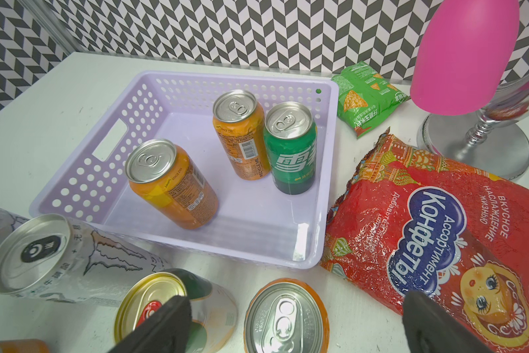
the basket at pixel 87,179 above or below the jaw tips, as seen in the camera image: Above
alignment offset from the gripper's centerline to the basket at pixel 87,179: Left by 29 cm and down by 6 cm
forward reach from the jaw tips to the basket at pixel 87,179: 22 cm
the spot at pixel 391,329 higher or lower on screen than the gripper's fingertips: Lower
